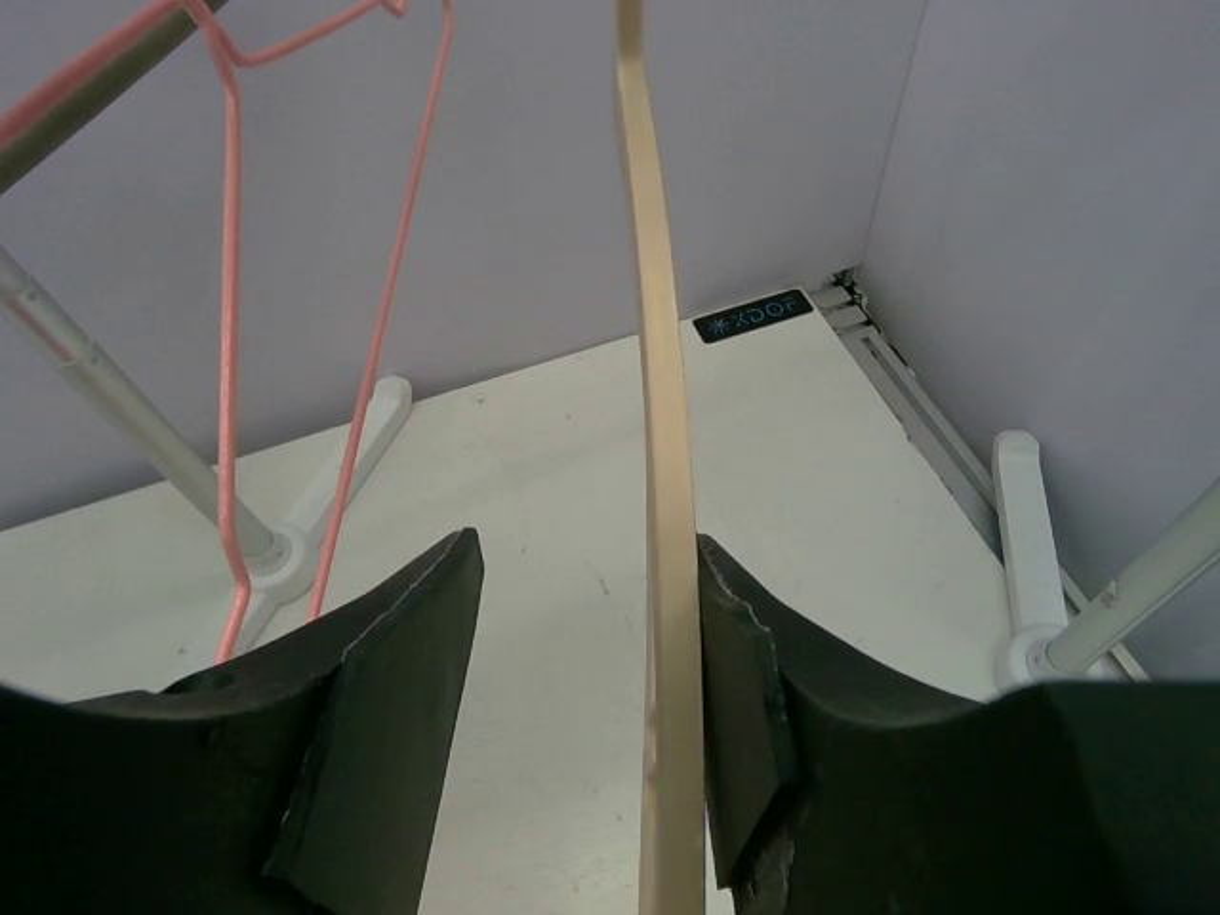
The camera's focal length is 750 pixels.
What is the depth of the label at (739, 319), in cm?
73.7
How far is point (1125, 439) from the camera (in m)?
0.49
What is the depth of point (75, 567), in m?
0.60
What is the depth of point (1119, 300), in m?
0.46
